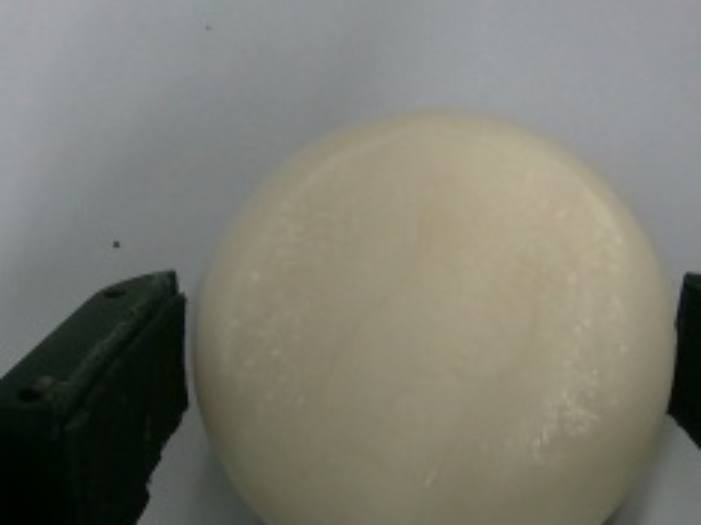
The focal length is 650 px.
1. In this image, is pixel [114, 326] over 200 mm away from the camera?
No
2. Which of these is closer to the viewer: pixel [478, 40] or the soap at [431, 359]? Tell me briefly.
That would be the soap at [431, 359].
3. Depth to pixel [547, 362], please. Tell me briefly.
Somewhere near 81 mm.
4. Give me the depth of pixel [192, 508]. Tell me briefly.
It's about 116 mm away.
